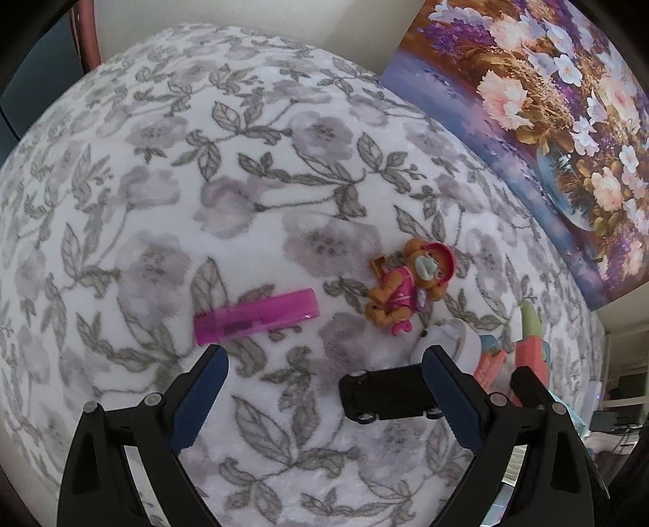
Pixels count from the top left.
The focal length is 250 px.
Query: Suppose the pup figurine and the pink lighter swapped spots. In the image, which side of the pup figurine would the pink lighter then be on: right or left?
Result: Right
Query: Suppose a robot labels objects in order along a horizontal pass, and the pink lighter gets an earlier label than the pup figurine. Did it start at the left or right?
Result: Left
